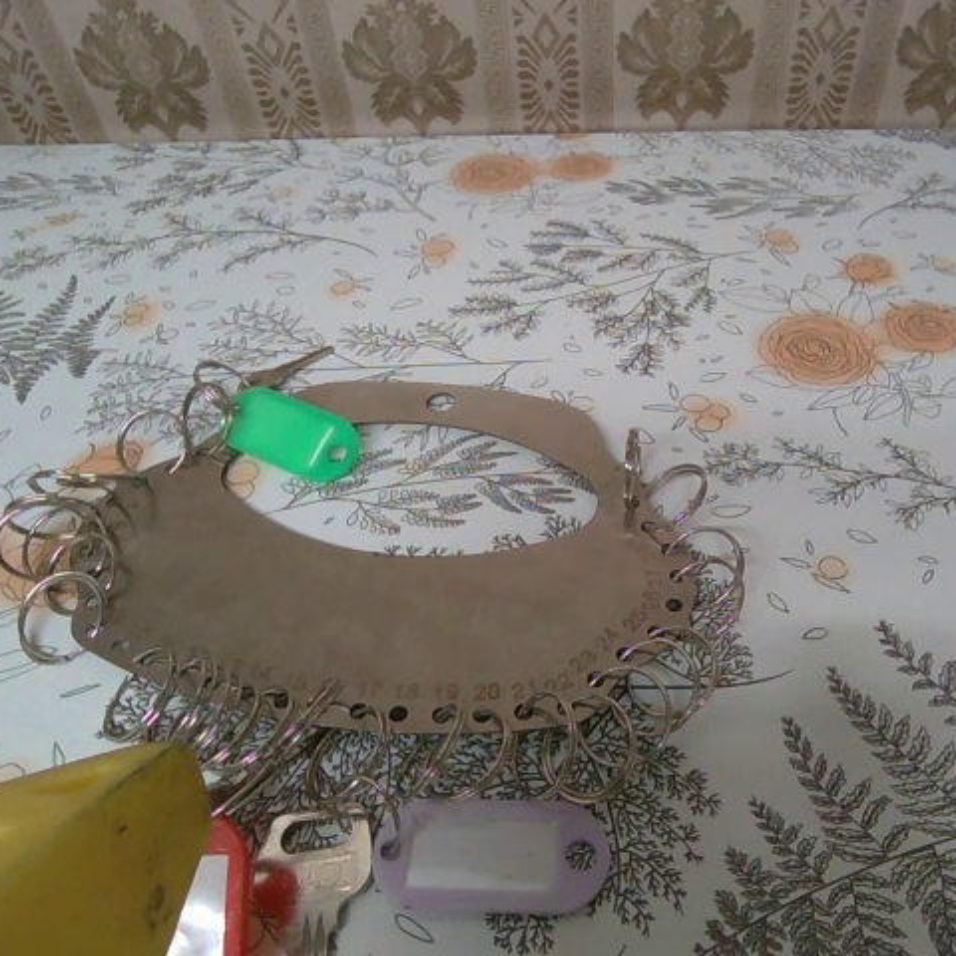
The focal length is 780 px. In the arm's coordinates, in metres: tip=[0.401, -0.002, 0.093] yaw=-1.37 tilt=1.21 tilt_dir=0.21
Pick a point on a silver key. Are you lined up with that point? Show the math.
Silver key: pixel (317, 877)
Where the gripper would land if lowered straight down: (603, 944)
Error right in the picture ~ -0.059 m
Error up in the picture ~ 0.013 m
Picture right, in the arm's axes = (cos(yaw), sin(yaw)) = (cos(-1.37), sin(-1.37)) = (0.199, -0.980)
Picture up, in the arm's axes = (-sin(yaw), cos(yaw)) = (0.980, 0.199)
Move = error right * picture right + error up * picture up = -0.059 * (0.199, -0.980) + 0.013 * (0.980, 0.199) = (0.001, 0.060) m
New position = tip + move = (0.401, -0.002) + (0.001, 0.060) = (0.402, 0.058) m
Distance to move = sqrt(0.001**2 + 0.060**2) = 0.060 m
Lined up (within 0.02 m)? 0.060 >= 0.02, so no
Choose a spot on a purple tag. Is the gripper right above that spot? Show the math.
Purple tag: pixel (486, 861)
Where the gripper would land if lowered straight down: (603, 944)
Error right in the picture ~ -0.023 m
Error up in the picture ~ 0.015 m
Picture right, in the arm's axes = (cos(yaw), sin(yaw)) = (cos(-1.37), sin(-1.37)) = (0.199, -0.980)
Picture up, in the arm's axes = (-sin(yaw), cos(yaw)) = (0.980, 0.199)
Move = error right * picture right + error up * picture up = -0.023 * (0.199, -0.980) + 0.015 * (0.980, 0.199) = (0.010, 0.026) m
New position = tip + move = (0.401, -0.002) + (0.010, 0.026) = (0.411, 0.024) m
Distance to move = sqrt(0.010**2 + 0.026**2) = 0.028 m
Lined up (within 0.02 m)? 0.028 >= 0.02, so no
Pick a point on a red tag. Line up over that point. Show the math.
Red tag: pixel (224, 901)
Where the gripper would land if lowered straight down: (603, 944)
Error right in the picture ~ -0.076 m
Error up in the picture ~ 0.008 m
Picture right, in the arm's axes = (cos(yaw), sin(yaw)) = (cos(-1.37), sin(-1.37)) = (0.199, -0.980)
Picture up, in the arm's axes = (-sin(yaw), cos(yaw)) = (0.980, 0.199)
Move = error right * picture right + error up * picture up = -0.076 * (0.199, -0.980) + 0.008 * (0.980, 0.199) = (-0.007, 0.076) m
New position = tip + move = (0.401, -0.002) + (-0.007, 0.076) = (0.394, 0.074) m
Distance to move = sqrt((-0.007)**2 + 0.076**2) = 0.076 m
Already lined up (within 0.02 m)? 0.076 >= 0.02, so no
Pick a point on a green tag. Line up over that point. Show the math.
Green tag: pixel (287, 433)
Where the gripper would land if lowered straight down: (603, 944)
Error right in the picture ~ -0.091 m
Error up in the picture ~ 0.135 m
Picture right, in the arm's axes = (cos(yaw), sin(yaw)) = (cos(-1.37), sin(-1.37)) = (0.199, -0.980)
Picture up, in the arm's axes = (-sin(yaw), cos(yaw)) = (0.980, 0.199)
Move = error right * picture right + error up * picture up = -0.091 * (0.199, -0.980) + 0.135 * (0.980, 0.199) = (0.114, 0.116) m
New position = tip + move = (0.401, -0.002) + (0.114, 0.116) = (0.515, 0.114) m
Distance to move = sqrt(0.114**2 + 0.116**2) = 0.163 m
Already lined up (within 0.02 m)? 0.163 >= 0.02, so no
